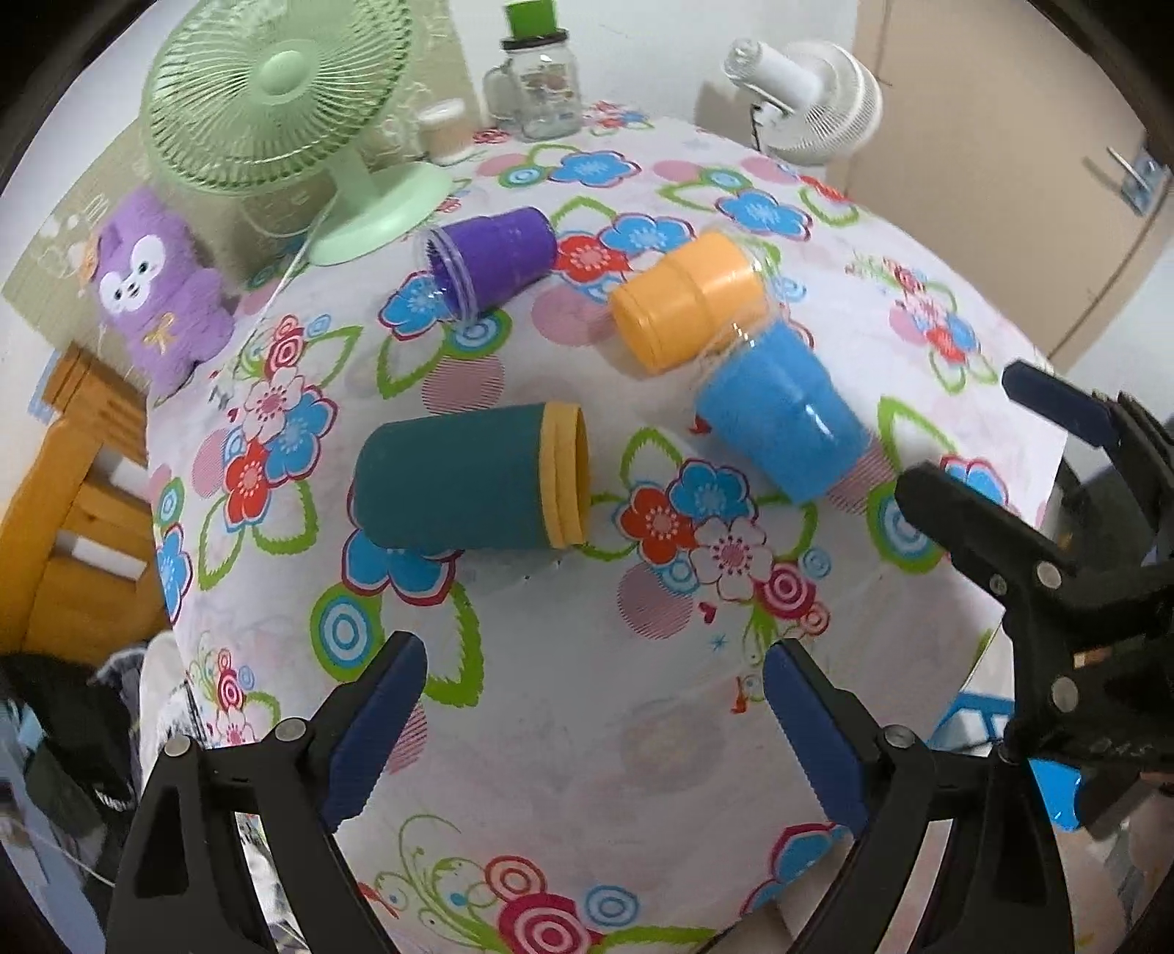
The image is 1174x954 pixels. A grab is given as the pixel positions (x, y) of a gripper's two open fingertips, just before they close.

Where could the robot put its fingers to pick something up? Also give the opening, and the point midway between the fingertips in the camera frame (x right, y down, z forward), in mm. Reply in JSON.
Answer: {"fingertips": [[707, 459], [839, 385]], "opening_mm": 85, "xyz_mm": [87, -43, 192]}

